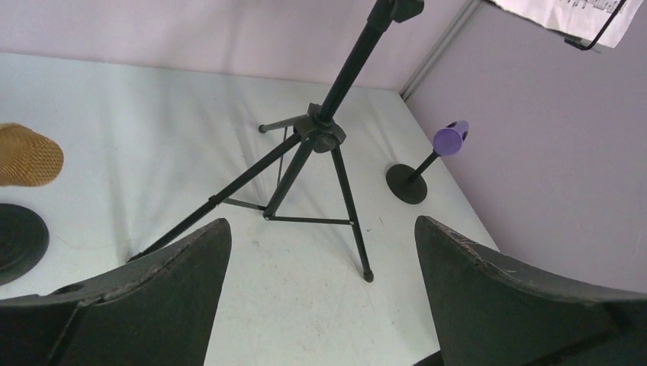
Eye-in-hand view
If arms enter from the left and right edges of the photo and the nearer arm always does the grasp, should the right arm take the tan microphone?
no
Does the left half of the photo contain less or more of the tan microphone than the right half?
more
